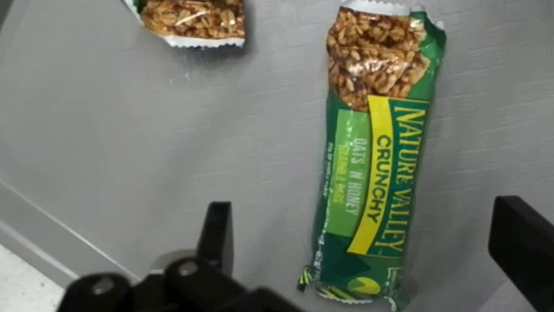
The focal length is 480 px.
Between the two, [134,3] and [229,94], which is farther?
[229,94]

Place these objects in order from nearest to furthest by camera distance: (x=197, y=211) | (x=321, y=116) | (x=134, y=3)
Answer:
(x=134, y=3), (x=321, y=116), (x=197, y=211)

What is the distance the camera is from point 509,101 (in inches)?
7.99

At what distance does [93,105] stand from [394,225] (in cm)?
15.3

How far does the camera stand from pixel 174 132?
23.2 centimetres

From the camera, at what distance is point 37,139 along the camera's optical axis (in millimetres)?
245

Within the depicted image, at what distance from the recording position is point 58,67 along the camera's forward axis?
234mm

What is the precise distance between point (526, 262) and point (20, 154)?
0.235 meters

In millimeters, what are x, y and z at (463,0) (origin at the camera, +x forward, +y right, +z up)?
(197, 76, 63)

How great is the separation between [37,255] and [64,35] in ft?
0.360

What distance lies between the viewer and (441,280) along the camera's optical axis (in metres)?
0.225

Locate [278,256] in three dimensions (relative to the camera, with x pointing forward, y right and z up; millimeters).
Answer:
(236, 1, -50)

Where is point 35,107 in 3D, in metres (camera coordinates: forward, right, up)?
(0.241, -0.122, 0.024)

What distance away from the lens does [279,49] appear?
214 millimetres

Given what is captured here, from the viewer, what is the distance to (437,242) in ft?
0.726

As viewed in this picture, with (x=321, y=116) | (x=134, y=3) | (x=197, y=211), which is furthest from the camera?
(x=197, y=211)

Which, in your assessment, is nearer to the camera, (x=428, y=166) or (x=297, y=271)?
(x=428, y=166)

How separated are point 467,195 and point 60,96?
19.9cm

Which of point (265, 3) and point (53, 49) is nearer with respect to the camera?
point (265, 3)

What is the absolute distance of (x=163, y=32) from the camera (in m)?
0.198

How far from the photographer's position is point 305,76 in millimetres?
215

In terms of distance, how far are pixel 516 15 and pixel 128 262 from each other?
0.215m
